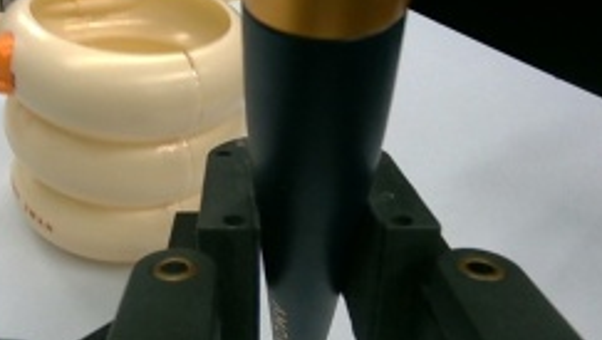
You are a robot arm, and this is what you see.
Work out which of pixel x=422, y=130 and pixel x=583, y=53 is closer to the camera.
It's pixel x=422, y=130.
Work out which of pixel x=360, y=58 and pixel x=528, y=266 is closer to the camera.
It's pixel x=360, y=58.
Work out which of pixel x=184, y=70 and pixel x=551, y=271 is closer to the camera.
It's pixel x=184, y=70.
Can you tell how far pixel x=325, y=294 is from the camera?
The depth is 9.2cm.
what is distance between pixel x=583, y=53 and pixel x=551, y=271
72.4cm
